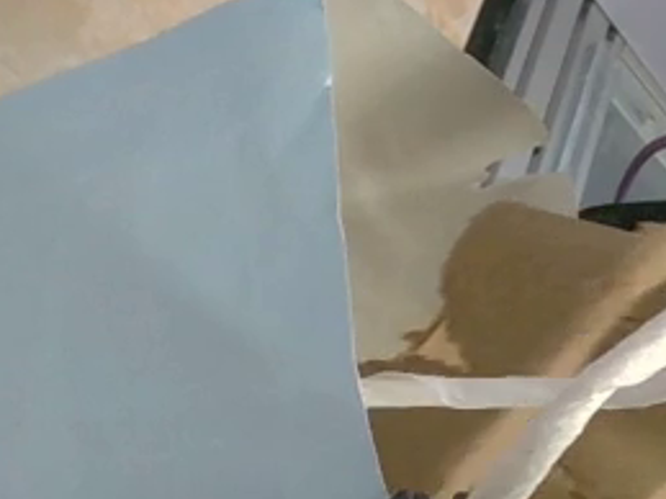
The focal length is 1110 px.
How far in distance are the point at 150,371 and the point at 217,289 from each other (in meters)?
0.018

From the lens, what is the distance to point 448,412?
0.179 m

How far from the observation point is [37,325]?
0.638 ft

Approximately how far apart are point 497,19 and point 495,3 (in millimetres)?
15

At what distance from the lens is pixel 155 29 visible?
52.9 cm

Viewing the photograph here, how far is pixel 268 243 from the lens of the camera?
0.171m

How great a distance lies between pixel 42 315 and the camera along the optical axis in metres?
0.194

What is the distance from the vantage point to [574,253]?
18.2cm

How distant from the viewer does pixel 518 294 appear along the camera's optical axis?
18.5cm

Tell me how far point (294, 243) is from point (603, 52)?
66.9cm

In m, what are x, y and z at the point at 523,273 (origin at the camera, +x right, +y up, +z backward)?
(0.032, -0.004, -0.187)

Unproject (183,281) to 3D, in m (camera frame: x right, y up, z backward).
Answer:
(-0.023, -0.005, -0.179)

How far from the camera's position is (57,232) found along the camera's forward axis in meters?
0.196

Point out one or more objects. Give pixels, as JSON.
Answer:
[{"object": "string handle", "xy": [644, 366]}]

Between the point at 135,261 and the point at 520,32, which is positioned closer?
the point at 135,261

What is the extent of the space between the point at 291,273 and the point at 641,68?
27.96 inches
